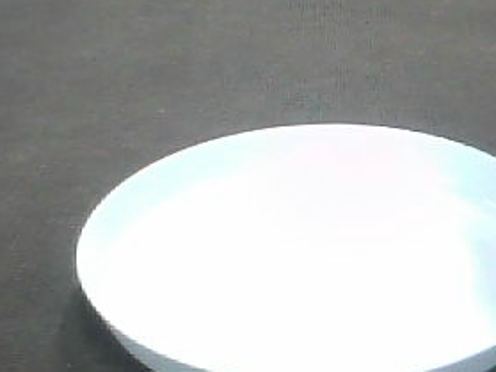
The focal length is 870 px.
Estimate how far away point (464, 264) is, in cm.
34.0
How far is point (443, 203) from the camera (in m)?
0.38
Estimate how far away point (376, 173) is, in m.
0.41
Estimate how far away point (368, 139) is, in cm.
41.6
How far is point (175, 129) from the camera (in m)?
0.48
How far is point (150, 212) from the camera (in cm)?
37.0
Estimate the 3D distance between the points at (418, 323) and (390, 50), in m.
0.32
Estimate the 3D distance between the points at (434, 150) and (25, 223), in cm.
18.6
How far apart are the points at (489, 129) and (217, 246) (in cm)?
18.1
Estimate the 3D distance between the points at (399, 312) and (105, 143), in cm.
21.3
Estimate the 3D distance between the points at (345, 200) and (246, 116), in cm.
12.3
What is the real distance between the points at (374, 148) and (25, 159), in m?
0.18
